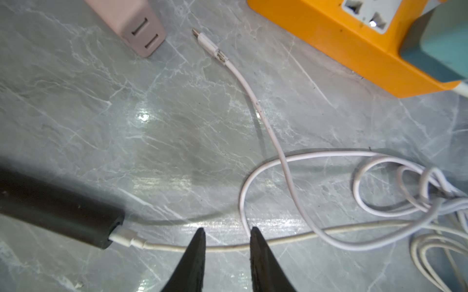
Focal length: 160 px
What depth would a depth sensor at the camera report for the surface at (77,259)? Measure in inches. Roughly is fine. 6 in
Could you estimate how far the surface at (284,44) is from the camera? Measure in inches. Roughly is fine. 5 in
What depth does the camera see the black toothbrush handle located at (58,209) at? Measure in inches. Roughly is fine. 5 in
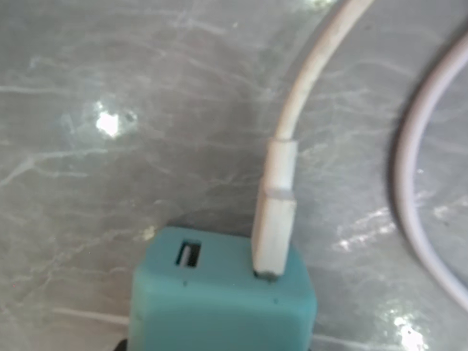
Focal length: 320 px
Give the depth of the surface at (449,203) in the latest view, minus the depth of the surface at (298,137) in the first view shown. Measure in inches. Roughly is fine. -2 in
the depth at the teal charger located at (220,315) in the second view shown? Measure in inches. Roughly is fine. 3 in
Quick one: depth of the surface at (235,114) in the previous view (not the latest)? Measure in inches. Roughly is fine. 5 in
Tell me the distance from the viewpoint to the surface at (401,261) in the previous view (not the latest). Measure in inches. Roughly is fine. 6 in
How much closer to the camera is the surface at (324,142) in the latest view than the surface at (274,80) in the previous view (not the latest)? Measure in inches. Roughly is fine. 2 in
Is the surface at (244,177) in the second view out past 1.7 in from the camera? yes
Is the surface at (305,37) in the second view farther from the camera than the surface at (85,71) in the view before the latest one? no
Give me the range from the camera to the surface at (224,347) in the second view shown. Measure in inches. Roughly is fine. 3 in
